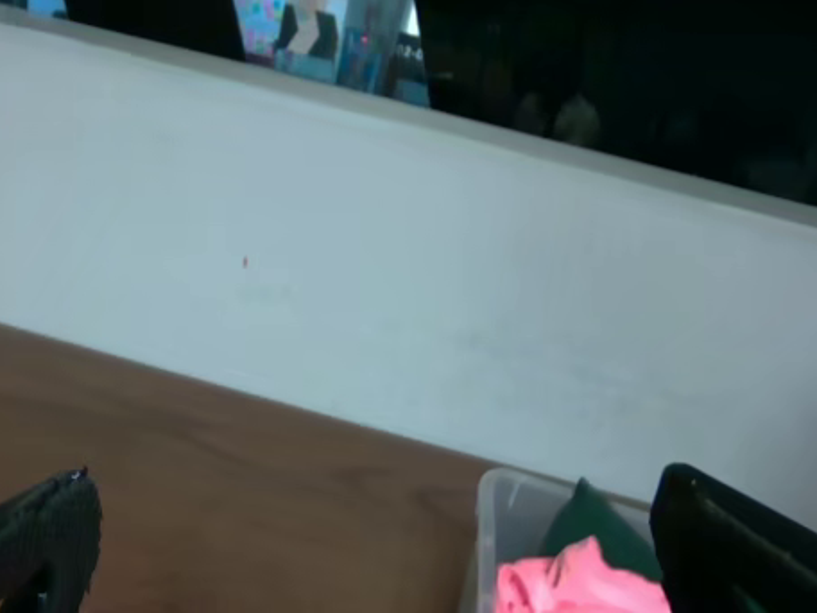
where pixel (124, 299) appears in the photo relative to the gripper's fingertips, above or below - above
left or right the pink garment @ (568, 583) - right
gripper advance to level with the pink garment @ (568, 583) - 166 mm
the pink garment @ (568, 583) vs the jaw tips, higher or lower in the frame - lower
